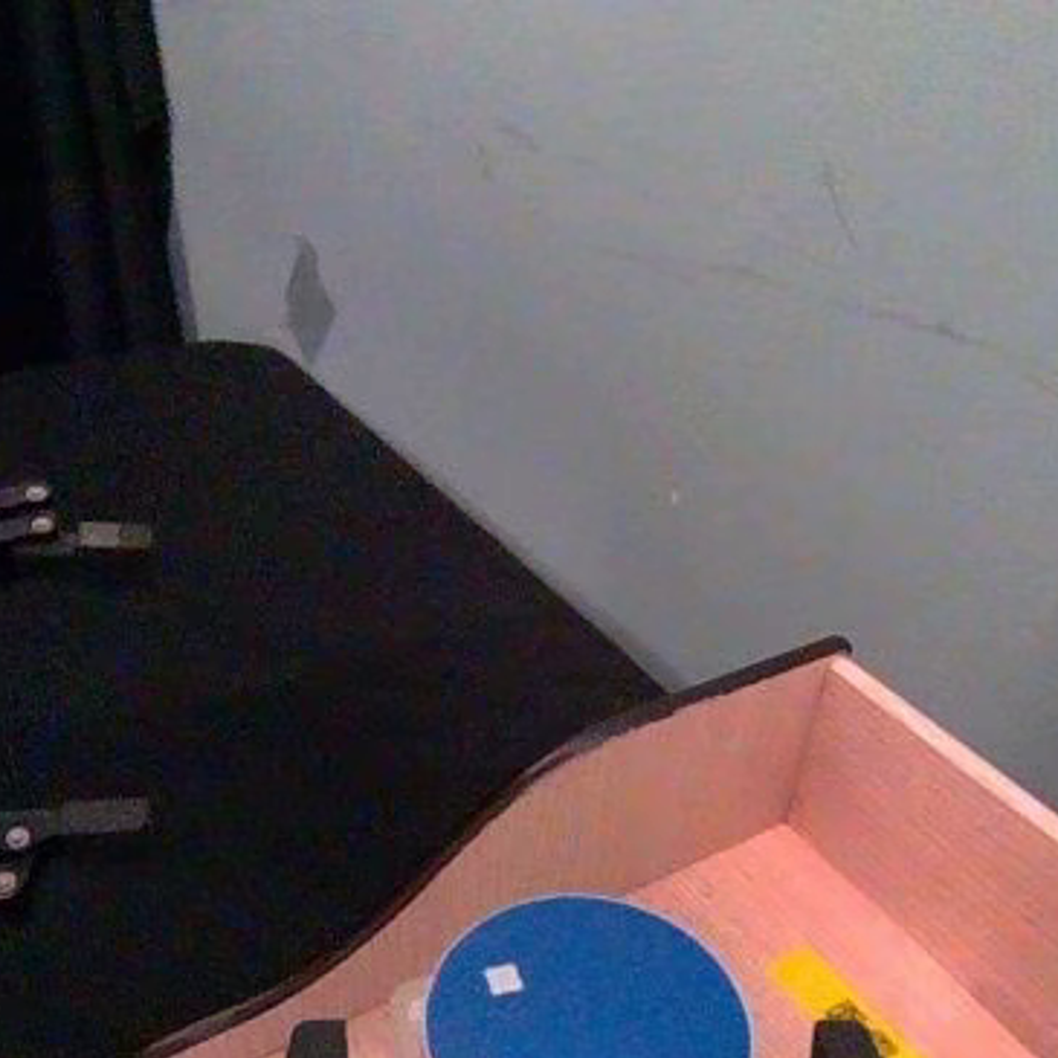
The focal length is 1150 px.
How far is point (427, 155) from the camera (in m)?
0.520
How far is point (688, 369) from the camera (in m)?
0.418
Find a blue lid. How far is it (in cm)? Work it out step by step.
Position in the image: (586, 1030)
Endpoints: (427, 1034), (749, 1034)
Span in the image = 749 - 427 = 322 px
Real span ~ 5.1 cm
Distance from the camera = focal length * real span / span in the image = 1150 * 5.1 / 322 = 18.2 cm
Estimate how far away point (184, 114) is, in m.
0.755
